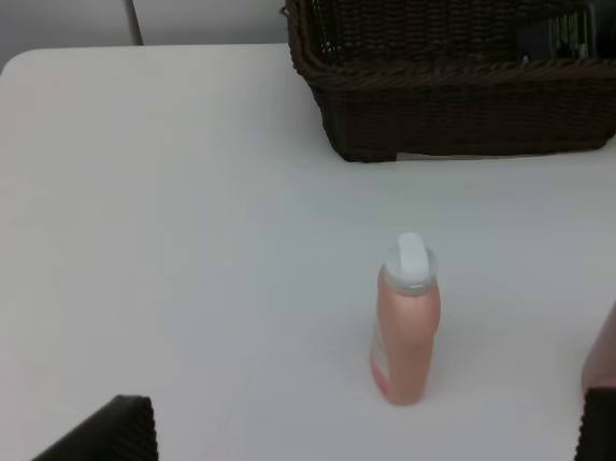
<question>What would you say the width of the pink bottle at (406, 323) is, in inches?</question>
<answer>1.3 inches.</answer>
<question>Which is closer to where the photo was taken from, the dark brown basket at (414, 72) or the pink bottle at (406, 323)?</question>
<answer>The pink bottle.</answer>
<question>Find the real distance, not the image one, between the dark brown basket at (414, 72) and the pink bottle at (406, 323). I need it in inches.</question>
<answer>7.7 inches.</answer>
